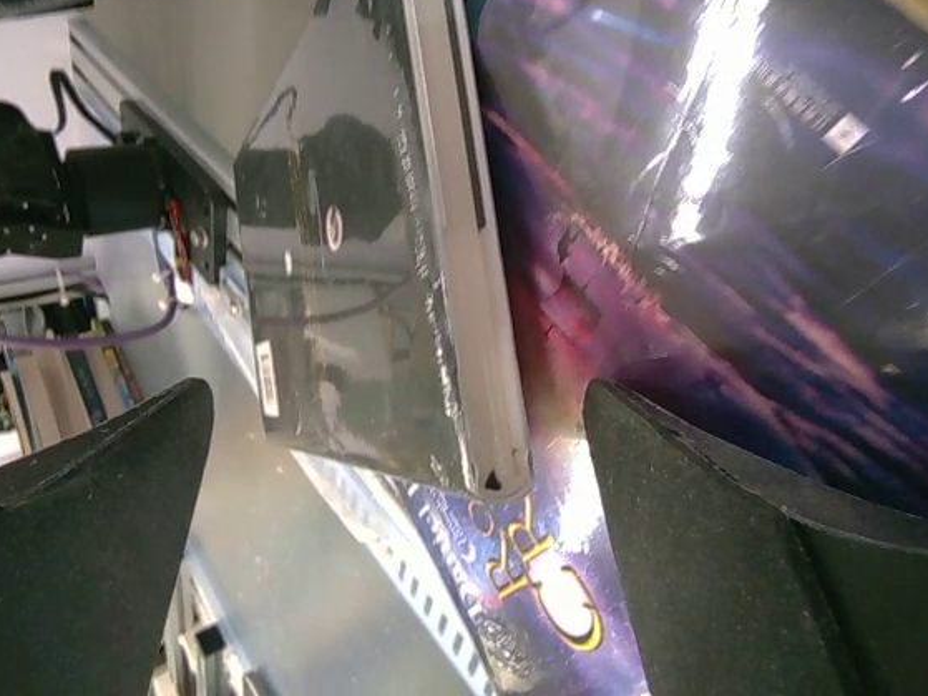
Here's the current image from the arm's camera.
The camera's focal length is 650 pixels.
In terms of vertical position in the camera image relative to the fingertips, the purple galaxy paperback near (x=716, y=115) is further up.
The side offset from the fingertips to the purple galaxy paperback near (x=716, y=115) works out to 5.6 cm to the right.
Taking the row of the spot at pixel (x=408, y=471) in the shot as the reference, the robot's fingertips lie above it.
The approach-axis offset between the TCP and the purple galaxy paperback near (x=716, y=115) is 1.7 cm.
